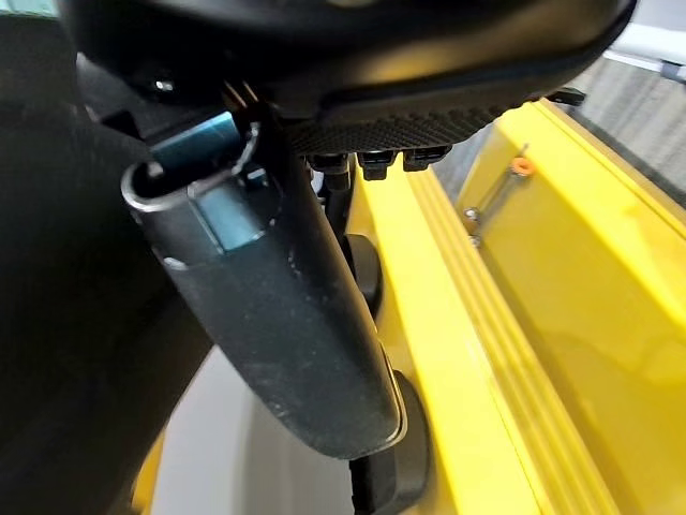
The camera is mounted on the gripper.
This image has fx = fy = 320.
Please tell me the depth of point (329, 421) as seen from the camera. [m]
around 0.078 m
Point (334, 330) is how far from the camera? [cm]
around 6.4 cm
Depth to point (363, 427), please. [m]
around 0.083 m
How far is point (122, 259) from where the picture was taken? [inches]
around 2.9 in
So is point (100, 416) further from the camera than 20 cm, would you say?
nope
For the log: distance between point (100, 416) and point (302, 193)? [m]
around 0.071 m
